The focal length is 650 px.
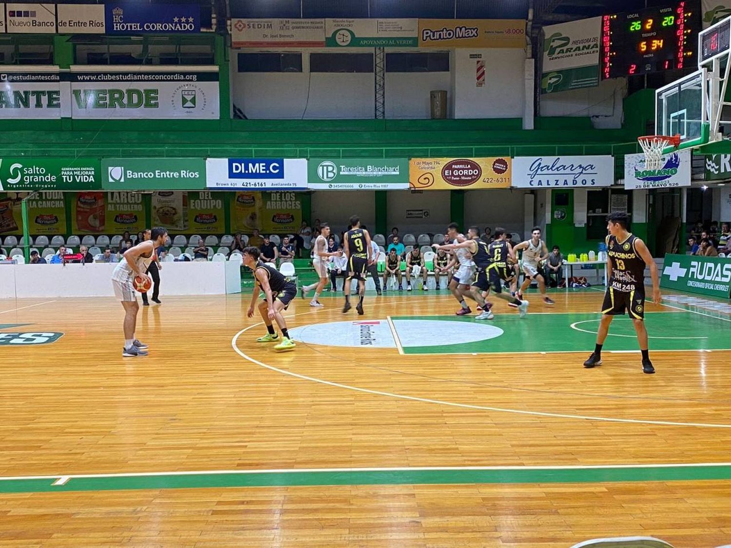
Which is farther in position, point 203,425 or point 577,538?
point 203,425

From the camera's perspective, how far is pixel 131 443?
5156 mm

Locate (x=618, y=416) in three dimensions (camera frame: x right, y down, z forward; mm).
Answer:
(2214, 1249, 5723)

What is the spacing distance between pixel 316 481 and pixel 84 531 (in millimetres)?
1412

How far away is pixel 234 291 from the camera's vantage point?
19.1 m

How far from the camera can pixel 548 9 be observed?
77.7ft

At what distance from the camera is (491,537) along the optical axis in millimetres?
3477

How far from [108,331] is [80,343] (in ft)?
4.01

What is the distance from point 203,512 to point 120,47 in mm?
25148

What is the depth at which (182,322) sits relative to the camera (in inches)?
494

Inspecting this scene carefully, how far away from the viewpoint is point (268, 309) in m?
8.70

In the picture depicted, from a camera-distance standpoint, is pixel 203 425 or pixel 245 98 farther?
pixel 245 98

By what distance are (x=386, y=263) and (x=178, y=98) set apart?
11416 millimetres

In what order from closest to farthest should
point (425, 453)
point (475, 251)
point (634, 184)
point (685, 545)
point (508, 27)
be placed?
point (685, 545) < point (425, 453) < point (475, 251) < point (634, 184) < point (508, 27)

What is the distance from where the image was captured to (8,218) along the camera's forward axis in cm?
2528

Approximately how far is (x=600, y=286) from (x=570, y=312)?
7.89 meters

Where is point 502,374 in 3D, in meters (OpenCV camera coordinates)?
(1.57, 1.16, 7.51)

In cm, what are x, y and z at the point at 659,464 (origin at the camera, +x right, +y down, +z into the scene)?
(203, 132, 453)

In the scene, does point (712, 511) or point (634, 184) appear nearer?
point (712, 511)

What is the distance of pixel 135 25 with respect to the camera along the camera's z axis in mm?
23484

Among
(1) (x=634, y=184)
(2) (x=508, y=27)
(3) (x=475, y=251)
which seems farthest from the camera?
(2) (x=508, y=27)

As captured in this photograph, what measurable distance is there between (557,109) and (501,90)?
237cm

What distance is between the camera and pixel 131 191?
2156 cm
